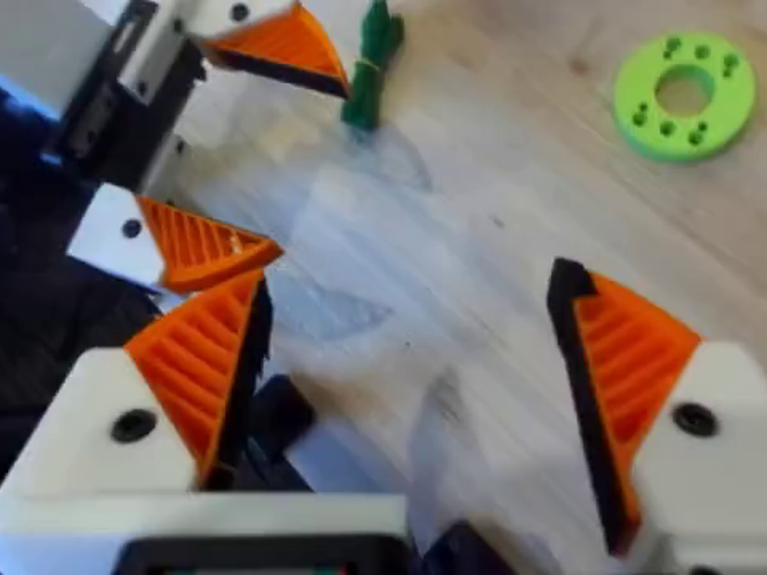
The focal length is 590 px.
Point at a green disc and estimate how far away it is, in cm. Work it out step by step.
Position in the image: (691, 55)
Endpoints: (684, 32), (684, 160)
Span in the image = 160 - 32 = 128 px
Actual span ≈ 9.5 cm
Distance from the camera = focal length * actual span / span in the image = 590 * 9.5 / 128 = 43.8 cm
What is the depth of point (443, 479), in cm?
42.1
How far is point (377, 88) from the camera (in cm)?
49.1
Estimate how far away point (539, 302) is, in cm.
43.8
